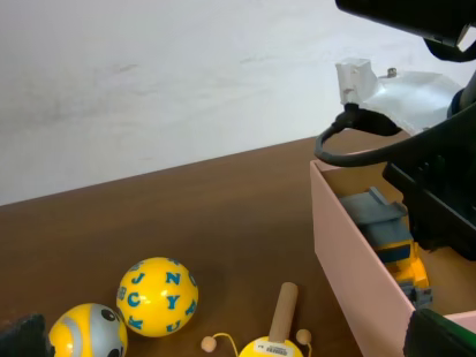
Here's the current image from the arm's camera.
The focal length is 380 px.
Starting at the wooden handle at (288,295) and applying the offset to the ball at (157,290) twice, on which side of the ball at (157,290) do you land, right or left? Left.
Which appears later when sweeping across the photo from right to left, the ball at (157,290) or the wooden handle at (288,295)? The ball.
